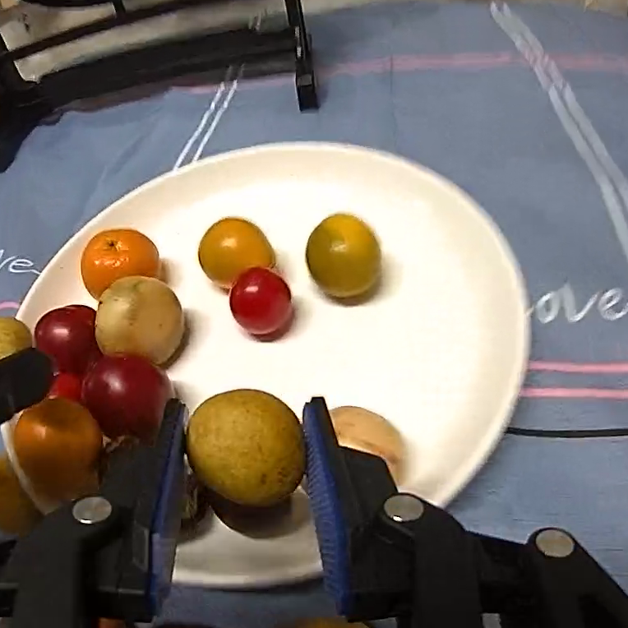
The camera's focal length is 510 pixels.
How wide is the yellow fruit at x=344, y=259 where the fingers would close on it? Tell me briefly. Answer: My estimate is 0.036 metres.
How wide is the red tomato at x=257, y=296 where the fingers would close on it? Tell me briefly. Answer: My estimate is 0.028 metres.
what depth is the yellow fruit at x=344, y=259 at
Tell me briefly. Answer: Estimated at 0.232 metres.
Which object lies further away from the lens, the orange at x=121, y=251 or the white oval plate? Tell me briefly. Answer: I think the orange.
